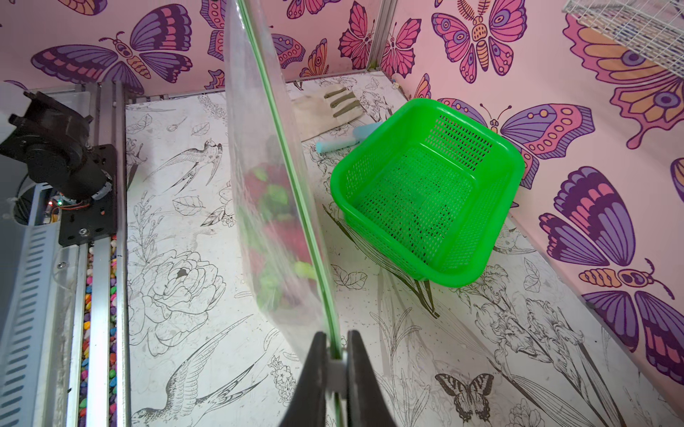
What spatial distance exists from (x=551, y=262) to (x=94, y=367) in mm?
784

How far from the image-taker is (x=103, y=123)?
1.691 feet

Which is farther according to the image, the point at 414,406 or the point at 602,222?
the point at 602,222

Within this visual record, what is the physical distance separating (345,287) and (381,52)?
0.74m

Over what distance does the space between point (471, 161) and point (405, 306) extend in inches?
14.20

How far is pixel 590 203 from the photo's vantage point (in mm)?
427

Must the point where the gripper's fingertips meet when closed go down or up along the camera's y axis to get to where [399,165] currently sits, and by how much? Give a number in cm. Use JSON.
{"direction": "up", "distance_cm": 14.7}

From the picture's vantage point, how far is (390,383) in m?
0.34

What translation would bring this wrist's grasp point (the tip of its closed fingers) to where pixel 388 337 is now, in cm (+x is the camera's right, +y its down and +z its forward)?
(8.1, 13.3, 27.5)

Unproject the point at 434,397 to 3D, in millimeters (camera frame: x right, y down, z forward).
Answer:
(138, 247, 337)

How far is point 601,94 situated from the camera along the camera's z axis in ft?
1.25

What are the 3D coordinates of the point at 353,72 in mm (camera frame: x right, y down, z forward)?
(59, -418, 783)

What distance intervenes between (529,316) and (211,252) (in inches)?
21.86

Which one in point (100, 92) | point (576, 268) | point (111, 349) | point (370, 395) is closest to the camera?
point (370, 395)

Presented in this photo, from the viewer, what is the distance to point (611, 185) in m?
0.40

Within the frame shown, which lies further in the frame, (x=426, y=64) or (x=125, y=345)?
(x=426, y=64)

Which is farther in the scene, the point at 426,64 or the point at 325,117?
the point at 426,64

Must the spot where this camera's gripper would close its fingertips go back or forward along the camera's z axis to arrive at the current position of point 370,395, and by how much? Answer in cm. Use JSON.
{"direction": "back", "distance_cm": 3.1}

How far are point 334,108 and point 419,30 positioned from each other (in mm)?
313

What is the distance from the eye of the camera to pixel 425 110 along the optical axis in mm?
550

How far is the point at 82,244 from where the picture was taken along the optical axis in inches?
15.01

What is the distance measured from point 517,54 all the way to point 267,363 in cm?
67.3

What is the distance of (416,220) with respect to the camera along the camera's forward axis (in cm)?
48.6

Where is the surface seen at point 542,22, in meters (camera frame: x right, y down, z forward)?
(0.366, -0.309, 0.422)

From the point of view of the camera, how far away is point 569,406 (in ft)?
1.16

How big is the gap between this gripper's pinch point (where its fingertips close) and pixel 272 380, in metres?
0.29

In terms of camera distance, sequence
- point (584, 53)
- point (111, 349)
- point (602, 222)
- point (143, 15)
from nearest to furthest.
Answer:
point (111, 349) < point (584, 53) < point (602, 222) < point (143, 15)
